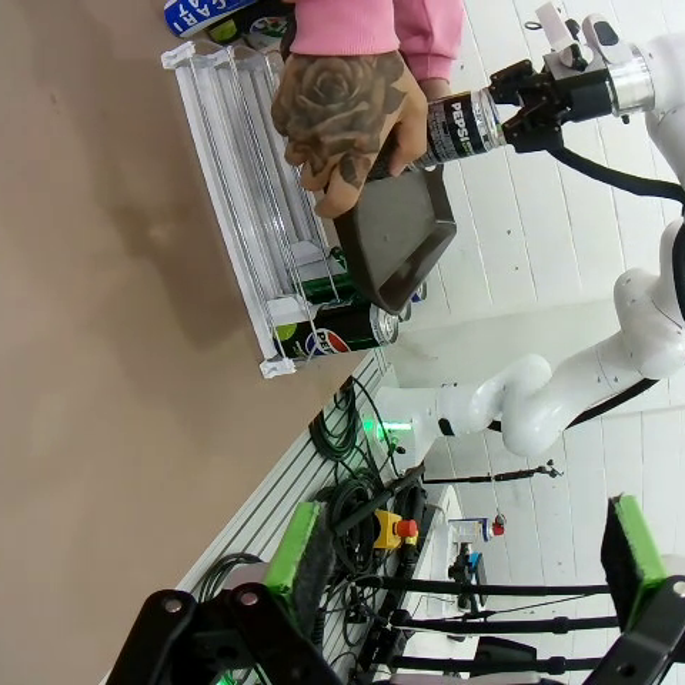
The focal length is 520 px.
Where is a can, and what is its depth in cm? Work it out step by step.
Position in the image: (350, 327)
Endpoints: (278, 338), (397, 319)
Span in pixels = √((397 - 278)² + (338 - 319)²) = 121 px
True span ≈ 13.6 cm
Distance from the camera = focal length · true span / span in pixels = 520 · 13.6 / 121 = 58.4 cm
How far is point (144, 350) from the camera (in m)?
0.41
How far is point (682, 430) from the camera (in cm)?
201.6
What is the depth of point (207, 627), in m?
0.09
